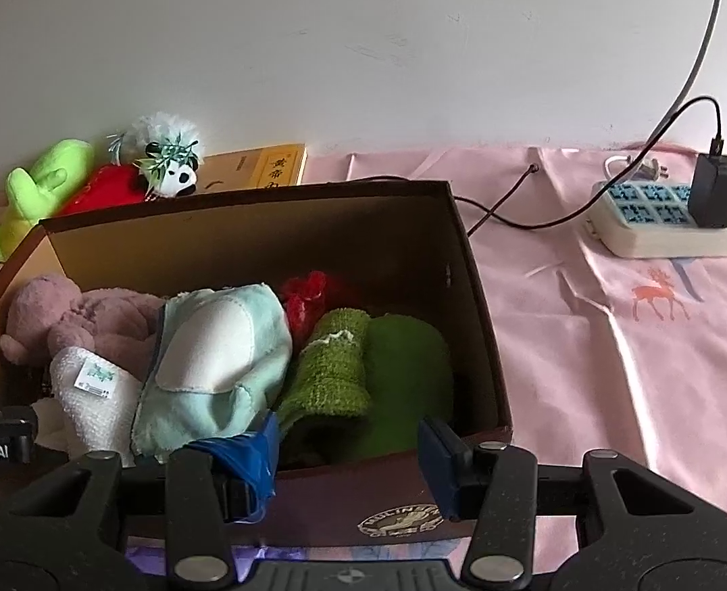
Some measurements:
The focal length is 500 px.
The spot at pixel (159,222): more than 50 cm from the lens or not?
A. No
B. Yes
A
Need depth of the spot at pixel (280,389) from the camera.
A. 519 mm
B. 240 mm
B
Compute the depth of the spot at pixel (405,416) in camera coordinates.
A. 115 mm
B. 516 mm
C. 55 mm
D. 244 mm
D
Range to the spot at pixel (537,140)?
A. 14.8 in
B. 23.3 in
B
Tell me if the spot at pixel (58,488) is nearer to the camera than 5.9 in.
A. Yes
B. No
A
